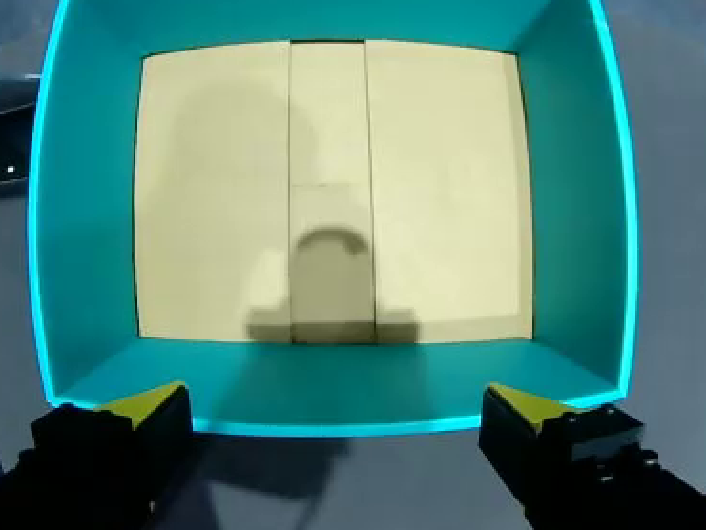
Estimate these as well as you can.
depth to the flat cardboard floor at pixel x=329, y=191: 328 mm.
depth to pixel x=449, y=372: 268 mm.
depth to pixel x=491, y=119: 327 mm.
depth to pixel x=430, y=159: 328 mm.
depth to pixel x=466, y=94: 324 mm.
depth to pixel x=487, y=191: 331 mm.
